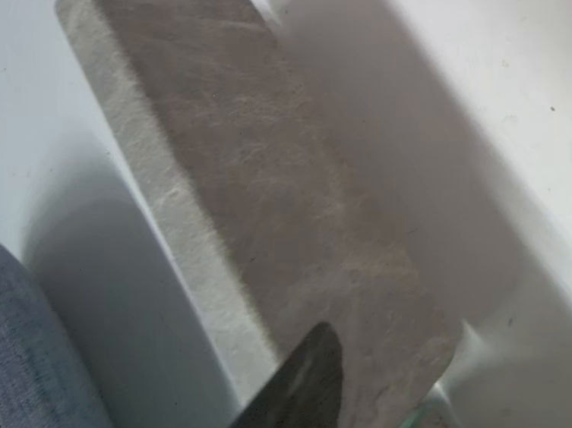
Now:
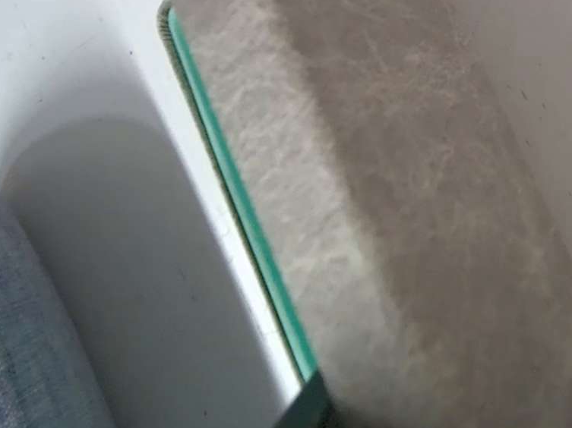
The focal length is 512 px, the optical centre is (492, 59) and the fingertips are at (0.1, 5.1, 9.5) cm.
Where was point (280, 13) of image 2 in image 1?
[140, 81]
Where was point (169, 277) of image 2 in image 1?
[144, 306]
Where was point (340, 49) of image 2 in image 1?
[179, 95]
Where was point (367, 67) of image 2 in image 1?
[198, 104]
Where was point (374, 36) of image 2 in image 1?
[208, 89]
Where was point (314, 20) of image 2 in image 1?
[162, 82]
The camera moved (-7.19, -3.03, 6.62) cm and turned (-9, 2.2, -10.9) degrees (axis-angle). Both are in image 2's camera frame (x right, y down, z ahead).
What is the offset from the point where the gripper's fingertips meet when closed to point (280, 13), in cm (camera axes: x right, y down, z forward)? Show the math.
In image 1: (140, 81)
Lens distortion: small
Without the rotation = (140, 81) rotated by (9, -2.2, 10.9) degrees = (114, -72)
Disparity in x = 114 - 280 = -166 px
Pixels from centre = 114 - 492 = -378 px
Depth = (focal length * move right - pixels from centre * move ahead) / disparity = (512 * (-7.19) - (-378) * 6.62) / (-166) = (-3681.28 - (-2502.36)) / (-166) = -1178.92 / (-166) = 7.1 cm
Right of the camera = (x - centre x) * depth / focal length = (280 - 492) * 7.1 / 512 = -2.9 cm
Down from the camera = (y - centre y) * depth / focal length = (13 - 59) * 7.1 / 512 = -0.6 cm
From the fingertips = (right, down, depth) - fingertips = (-2.9, -0.6, 7.1) - (0.1, 5.1, 9.5) = (-3.0, -5.7, -2.4) cm
Would the fingertips close on that exact spot? no
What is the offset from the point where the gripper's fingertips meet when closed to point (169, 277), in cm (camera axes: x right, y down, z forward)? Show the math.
In image 1: (144, 306)
Lens distortion: small
Without the rotation = (144, 306) rotated by (9, -2.2, 10.9) degrees = (101, 150)
Disparity in y = 150 - 277 = -127 px
Pixels from centre = 150 - 59 = 91 px
Depth = (focal length * move down - pixels from centre * move ahead) / disparity = (512 * (-3.03) - 91 * 6.62) / (-127) = (-1551.36 - 602.42) / (-127) = -2153.78 / (-127) = 17.0 cm
Right of the camera: about -10.8 cm
Down from the camera: about 6.8 cm
From the fingertips = (right, down, depth) - fingertips = (-10.8, 6.8, 17.0) - (0.1, 5.1, 9.5) = (-10.9, 1.7, 7.5) cm
Would the fingertips close on that exact spot? no
